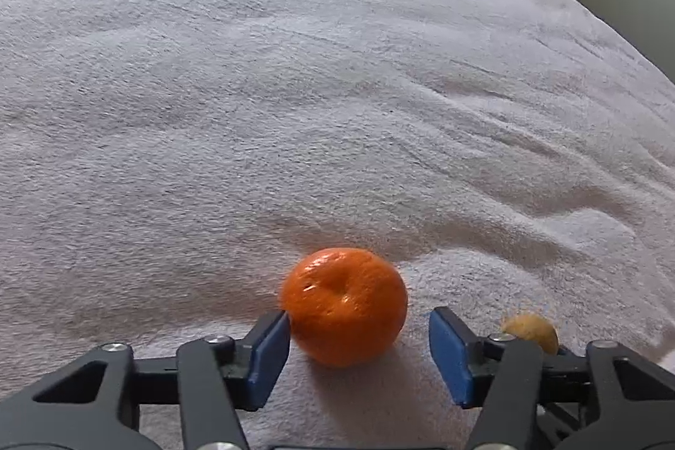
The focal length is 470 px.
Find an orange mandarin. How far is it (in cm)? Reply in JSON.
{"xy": [345, 307], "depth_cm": 16.0}
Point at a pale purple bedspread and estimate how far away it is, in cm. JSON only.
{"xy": [229, 69], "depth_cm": 28.2}
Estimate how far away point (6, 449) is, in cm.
5.1
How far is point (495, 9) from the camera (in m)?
0.506
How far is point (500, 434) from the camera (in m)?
0.068
